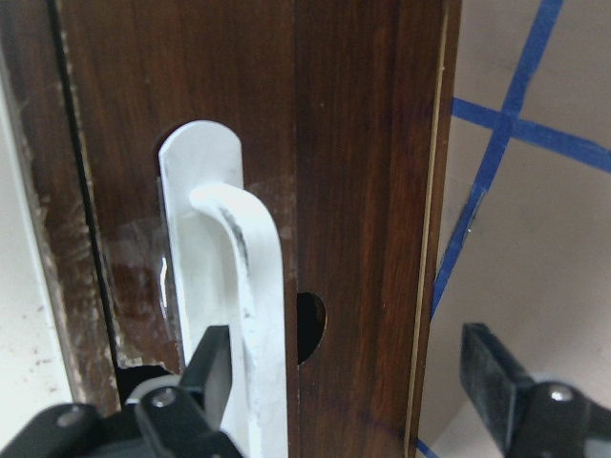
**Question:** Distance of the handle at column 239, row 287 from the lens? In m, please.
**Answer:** 0.135

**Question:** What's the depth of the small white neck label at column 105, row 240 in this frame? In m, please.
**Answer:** Can't see any small white neck label.

